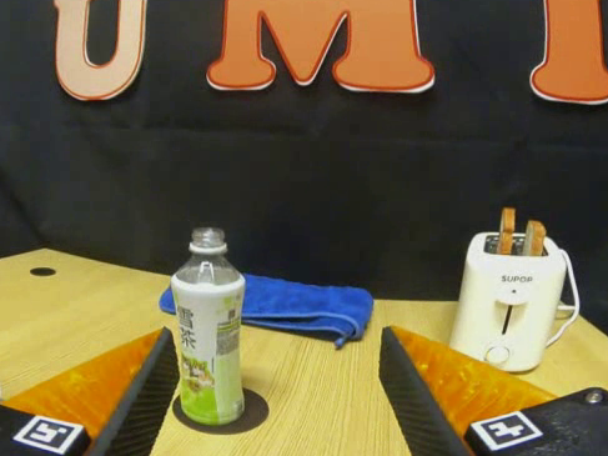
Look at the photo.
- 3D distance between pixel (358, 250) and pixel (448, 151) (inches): 8.8
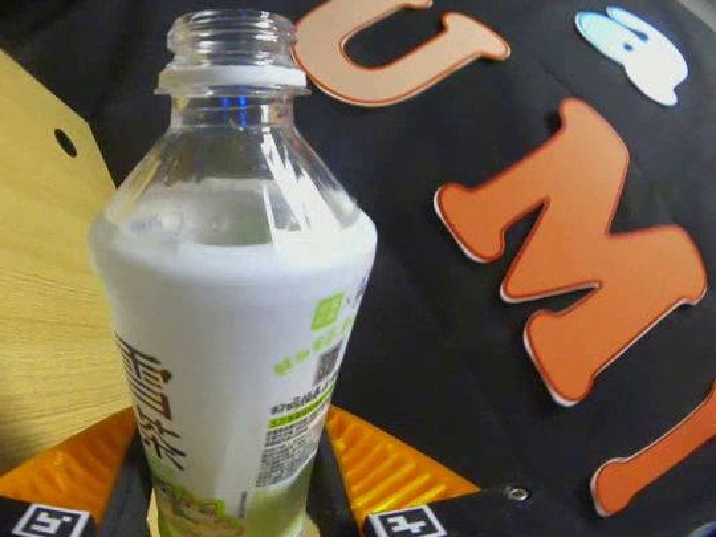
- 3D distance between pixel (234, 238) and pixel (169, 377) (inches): 1.4
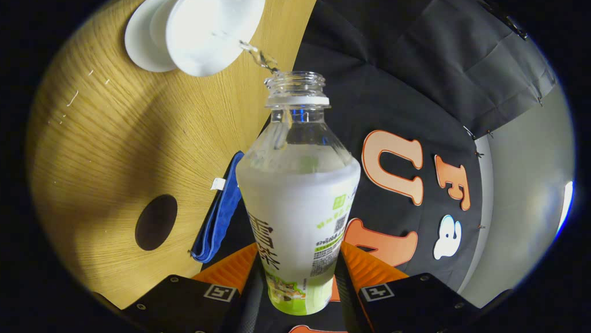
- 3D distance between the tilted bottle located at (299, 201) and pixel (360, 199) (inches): 20.7
